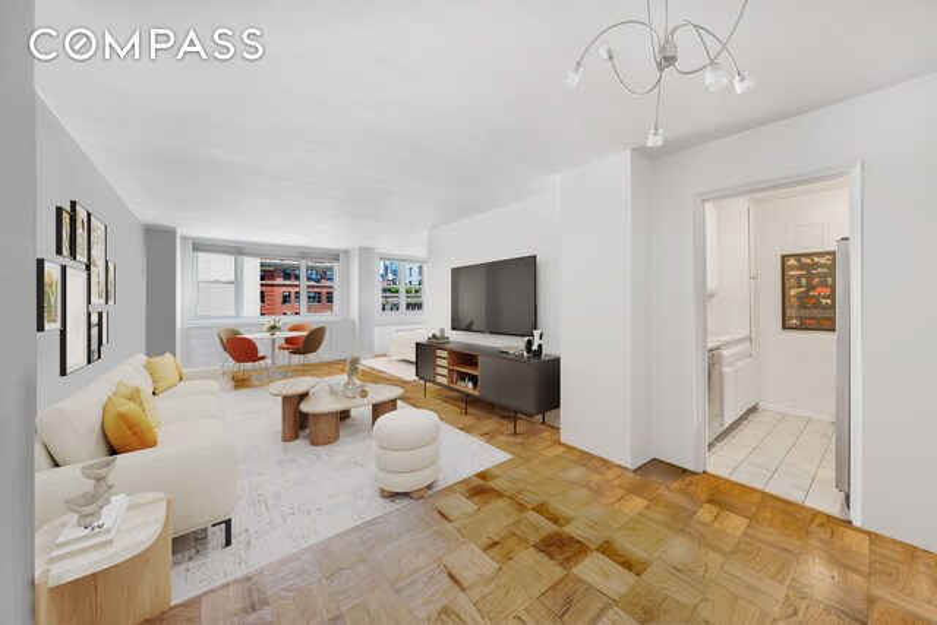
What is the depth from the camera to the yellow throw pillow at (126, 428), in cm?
188.9
